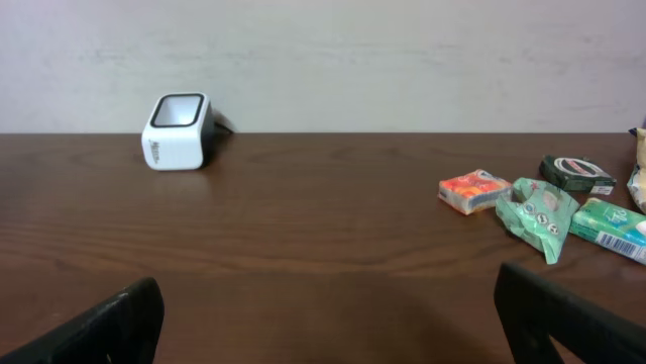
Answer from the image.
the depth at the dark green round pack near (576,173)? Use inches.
The camera is 17.0in from the dark green round pack near (576,173).
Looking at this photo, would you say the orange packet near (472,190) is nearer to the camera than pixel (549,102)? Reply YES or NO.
YES.
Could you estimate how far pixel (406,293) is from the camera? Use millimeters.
Depth: 300mm.
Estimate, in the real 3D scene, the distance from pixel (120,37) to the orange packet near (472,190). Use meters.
Close to 0.580m.
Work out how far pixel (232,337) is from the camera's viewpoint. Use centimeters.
26.6cm or so.
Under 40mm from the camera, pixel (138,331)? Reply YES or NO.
NO.
